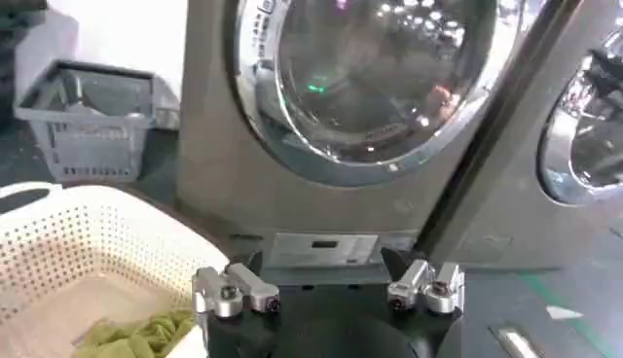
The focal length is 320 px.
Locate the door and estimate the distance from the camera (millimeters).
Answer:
[376, 84], 652 millimeters

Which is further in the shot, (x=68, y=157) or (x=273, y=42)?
(x=68, y=157)

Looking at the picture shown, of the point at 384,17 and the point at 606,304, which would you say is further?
the point at 606,304

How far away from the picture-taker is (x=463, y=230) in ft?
3.076

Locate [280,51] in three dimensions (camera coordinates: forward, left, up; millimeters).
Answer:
(539, 53, 222)

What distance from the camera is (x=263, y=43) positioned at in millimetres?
508

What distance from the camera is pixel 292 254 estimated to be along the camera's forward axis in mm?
816

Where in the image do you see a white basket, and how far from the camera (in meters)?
[88, 258], 0.637 meters

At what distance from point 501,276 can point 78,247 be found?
3.957 ft

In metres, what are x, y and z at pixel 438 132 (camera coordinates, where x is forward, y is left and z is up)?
(0.710, -0.279, 0.111)

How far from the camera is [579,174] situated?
90.0cm

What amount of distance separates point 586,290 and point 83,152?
1673mm

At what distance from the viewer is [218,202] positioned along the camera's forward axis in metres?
0.686

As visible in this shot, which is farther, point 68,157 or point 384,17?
point 68,157

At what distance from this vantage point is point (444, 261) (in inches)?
39.31

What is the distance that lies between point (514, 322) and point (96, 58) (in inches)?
59.14

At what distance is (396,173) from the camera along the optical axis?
2.470ft

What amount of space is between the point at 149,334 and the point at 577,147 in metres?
1.106

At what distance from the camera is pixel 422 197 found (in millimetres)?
859
